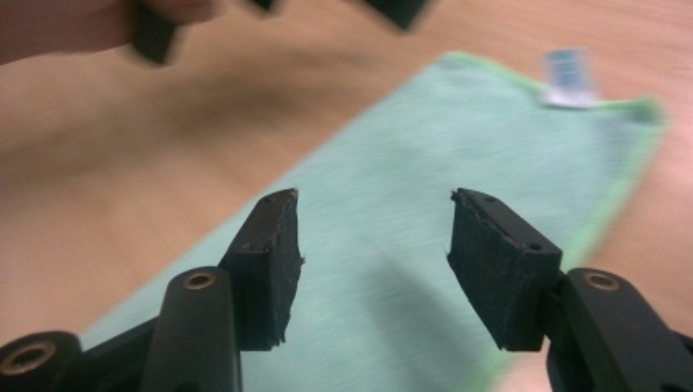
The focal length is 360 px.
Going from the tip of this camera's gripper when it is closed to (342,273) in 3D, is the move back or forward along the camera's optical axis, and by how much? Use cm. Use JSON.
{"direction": "forward", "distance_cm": 4.0}

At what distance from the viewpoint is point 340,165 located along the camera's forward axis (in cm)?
18.9

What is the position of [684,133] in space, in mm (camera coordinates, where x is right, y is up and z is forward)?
(170, 31, 178)

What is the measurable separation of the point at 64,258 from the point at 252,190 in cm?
9.6

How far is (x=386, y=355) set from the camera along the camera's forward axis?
130 mm

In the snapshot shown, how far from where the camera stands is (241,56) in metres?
0.269

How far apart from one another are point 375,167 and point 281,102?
8.4cm

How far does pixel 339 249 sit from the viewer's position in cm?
16.0

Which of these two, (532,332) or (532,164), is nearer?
(532,332)

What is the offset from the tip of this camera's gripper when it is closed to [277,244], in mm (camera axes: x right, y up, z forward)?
(-23, -4, -37)

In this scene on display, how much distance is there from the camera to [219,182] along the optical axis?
192 millimetres

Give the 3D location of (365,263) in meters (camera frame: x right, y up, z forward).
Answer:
(0.008, -0.029, 0.154)

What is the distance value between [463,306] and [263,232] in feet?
0.312

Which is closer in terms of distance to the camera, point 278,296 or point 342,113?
point 278,296

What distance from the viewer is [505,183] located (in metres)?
0.171

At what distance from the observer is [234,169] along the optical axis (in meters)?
0.197

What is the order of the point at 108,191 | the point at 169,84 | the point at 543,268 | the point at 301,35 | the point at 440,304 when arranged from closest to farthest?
the point at 543,268 < the point at 440,304 < the point at 108,191 < the point at 169,84 < the point at 301,35

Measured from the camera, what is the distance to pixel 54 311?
156 millimetres

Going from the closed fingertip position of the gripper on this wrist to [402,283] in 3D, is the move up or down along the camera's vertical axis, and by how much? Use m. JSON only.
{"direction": "down", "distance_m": 0.030}

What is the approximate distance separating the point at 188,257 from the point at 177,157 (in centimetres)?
7.1

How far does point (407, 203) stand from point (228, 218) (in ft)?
0.291

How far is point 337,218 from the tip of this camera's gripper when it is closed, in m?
0.059

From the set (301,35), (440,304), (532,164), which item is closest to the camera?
(440,304)

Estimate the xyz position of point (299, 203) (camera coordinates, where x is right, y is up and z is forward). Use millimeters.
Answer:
(-23, -4, 177)

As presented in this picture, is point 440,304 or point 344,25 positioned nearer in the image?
point 440,304

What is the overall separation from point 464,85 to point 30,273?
0.831 ft

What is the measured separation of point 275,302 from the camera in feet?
0.241
